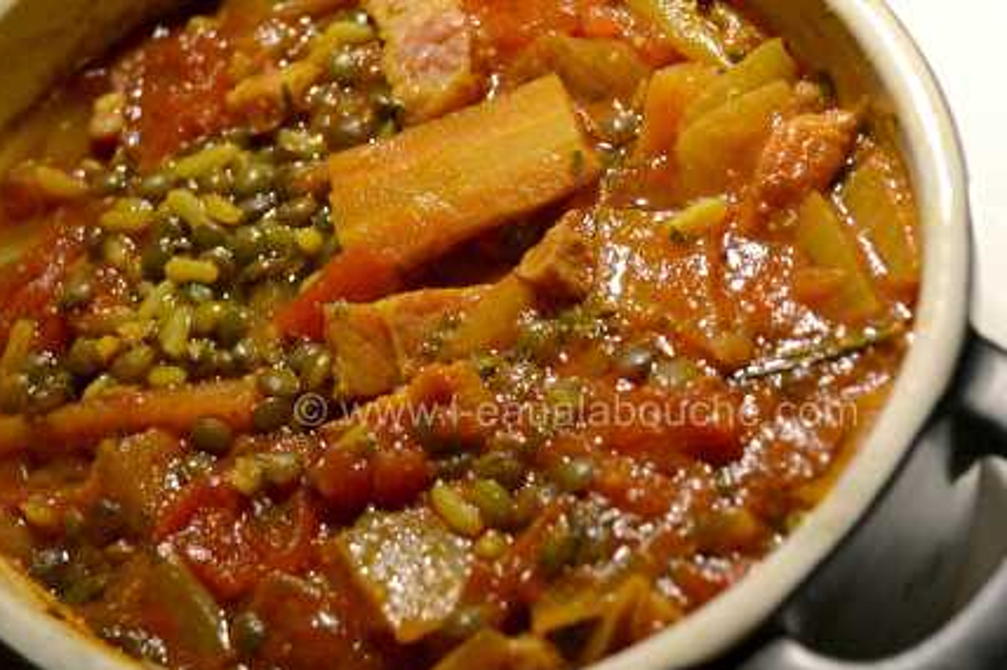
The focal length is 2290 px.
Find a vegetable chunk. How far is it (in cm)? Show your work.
Pixel: (462, 175)
Edges: (335, 222), (577, 130)
Span in pixels = √((577 − 335)² + (222 − 130)²) = 259 px
Actual span ≈ 4.1 cm
Depth = focal length × actual span ÷ span in pixels = 2290 × 4.1 ÷ 259 = 36.3 cm
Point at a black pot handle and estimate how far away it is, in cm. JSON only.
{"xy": [1001, 607], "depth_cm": 29.3}
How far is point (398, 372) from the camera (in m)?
0.354
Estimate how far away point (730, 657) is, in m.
0.298
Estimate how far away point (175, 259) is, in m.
0.383
